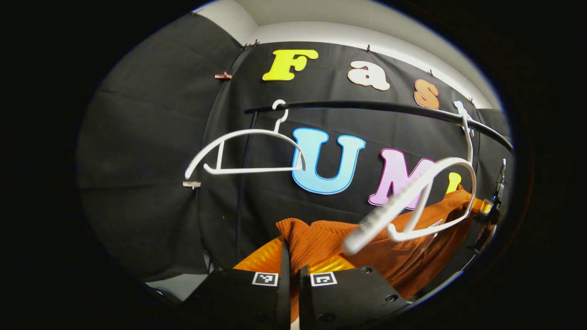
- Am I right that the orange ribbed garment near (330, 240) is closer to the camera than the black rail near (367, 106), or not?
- Yes.
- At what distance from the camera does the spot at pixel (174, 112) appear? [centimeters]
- 47.2 centimeters.
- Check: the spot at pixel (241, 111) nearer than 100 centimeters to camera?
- Yes.
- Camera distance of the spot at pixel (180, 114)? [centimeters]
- 51.2 centimeters.
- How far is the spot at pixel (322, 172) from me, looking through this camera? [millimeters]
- 584 millimeters.
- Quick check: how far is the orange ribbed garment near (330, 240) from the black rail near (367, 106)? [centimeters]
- 21.0 centimeters.
